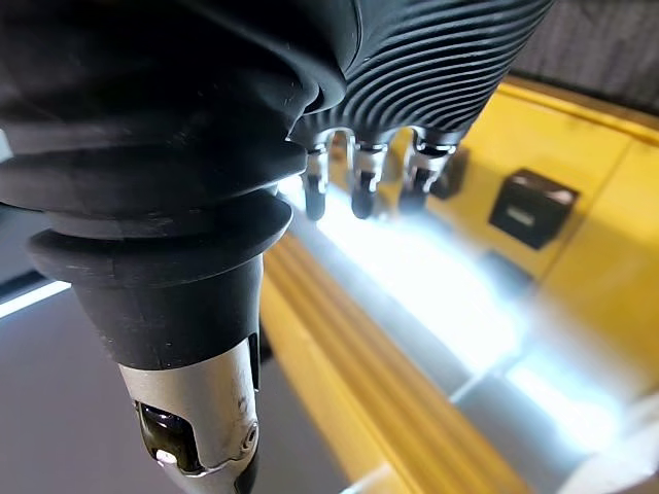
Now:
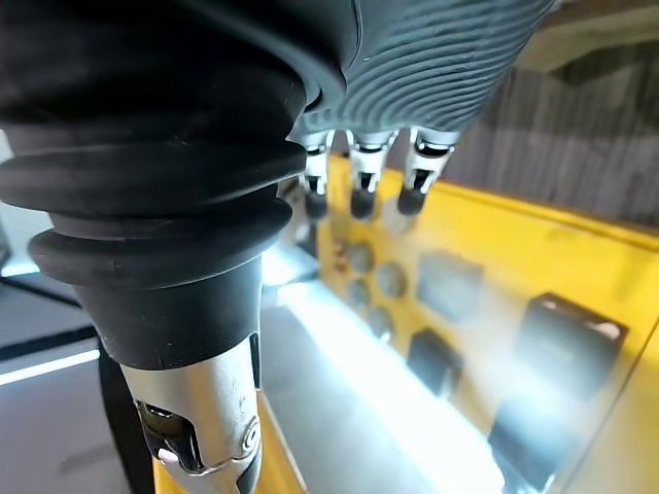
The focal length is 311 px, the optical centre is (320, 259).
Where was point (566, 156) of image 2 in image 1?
[559, 21]
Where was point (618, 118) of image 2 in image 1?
out of view
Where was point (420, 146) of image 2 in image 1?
on the gripper
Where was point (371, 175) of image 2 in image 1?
on the gripper
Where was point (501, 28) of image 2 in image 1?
on the gripper
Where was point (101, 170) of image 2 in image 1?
on the gripper
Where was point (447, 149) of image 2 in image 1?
on the gripper
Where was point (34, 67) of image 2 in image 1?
on the gripper
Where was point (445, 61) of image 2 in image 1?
on the gripper
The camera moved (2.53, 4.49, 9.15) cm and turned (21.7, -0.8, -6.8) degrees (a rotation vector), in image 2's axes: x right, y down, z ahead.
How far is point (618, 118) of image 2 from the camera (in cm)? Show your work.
In image 1: out of view, so can't triangulate
Depth by eye ~ 51.0 cm
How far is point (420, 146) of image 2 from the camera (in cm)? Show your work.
In image 1: it moves with the camera, so can't triangulate
Depth by eye ~ 15.3 cm
